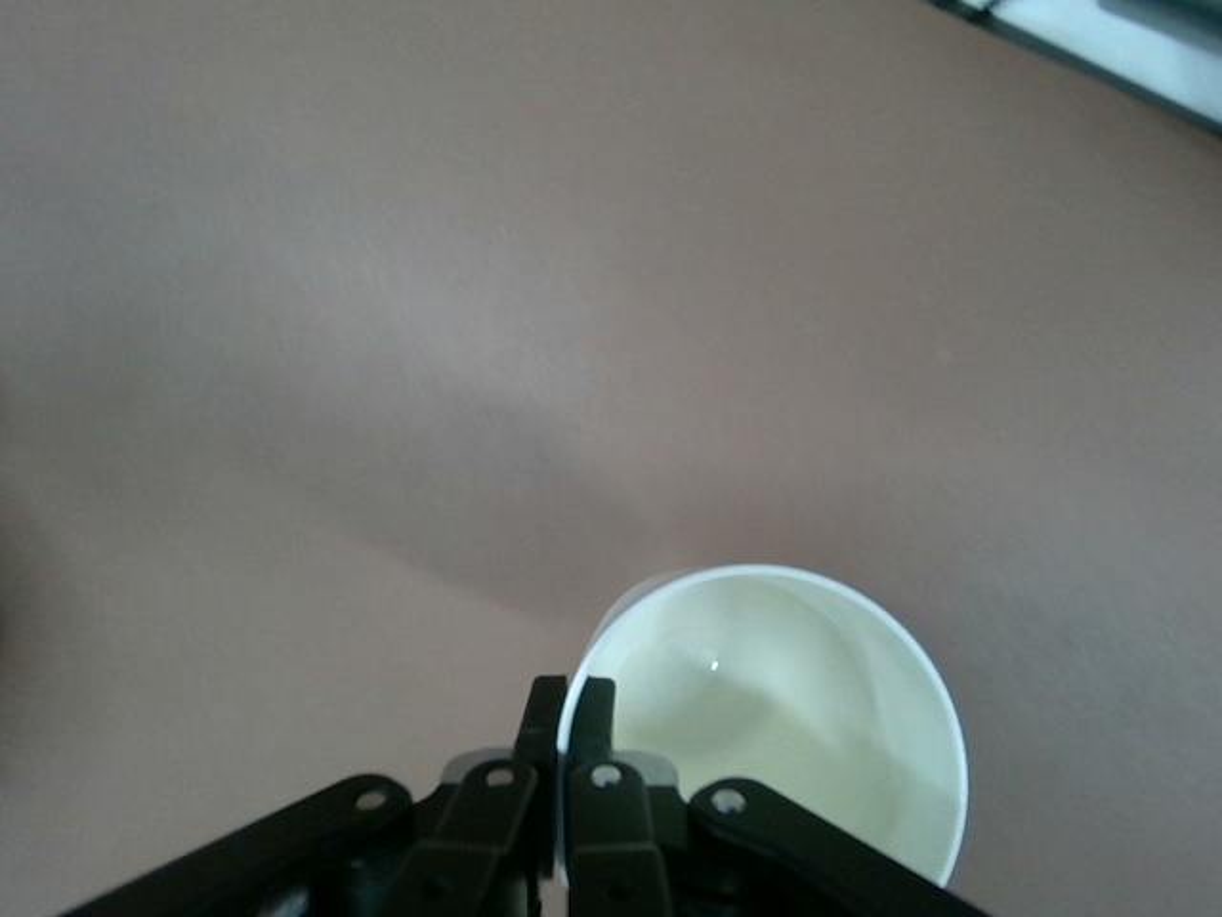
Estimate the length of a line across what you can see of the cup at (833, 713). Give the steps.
Actual size ≈ 7.7 cm
Edge pixels: (596, 633), (964, 758)
Size in pixels = √((964 - 596)² + (758 - 633)²) = 389 px
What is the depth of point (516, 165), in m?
0.288
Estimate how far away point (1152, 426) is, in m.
0.274
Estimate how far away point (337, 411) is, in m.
0.297
